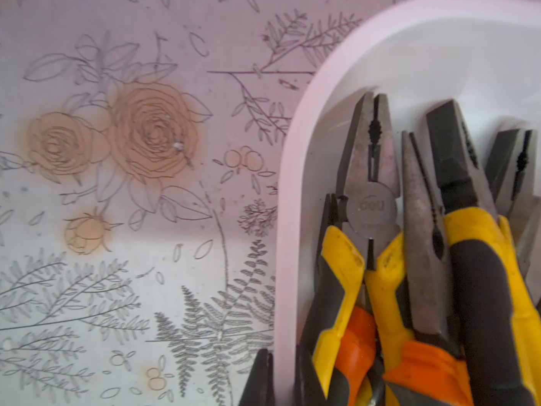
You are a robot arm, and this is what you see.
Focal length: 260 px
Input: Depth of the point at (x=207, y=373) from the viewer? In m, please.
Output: 0.15 m.
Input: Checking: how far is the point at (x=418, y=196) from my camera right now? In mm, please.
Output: 96 mm.
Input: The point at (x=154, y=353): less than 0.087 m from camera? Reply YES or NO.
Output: NO.
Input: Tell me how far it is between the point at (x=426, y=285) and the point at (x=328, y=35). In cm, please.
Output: 12 cm.
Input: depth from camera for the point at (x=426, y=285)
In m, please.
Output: 0.09 m.
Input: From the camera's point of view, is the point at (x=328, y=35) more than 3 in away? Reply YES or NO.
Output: YES.
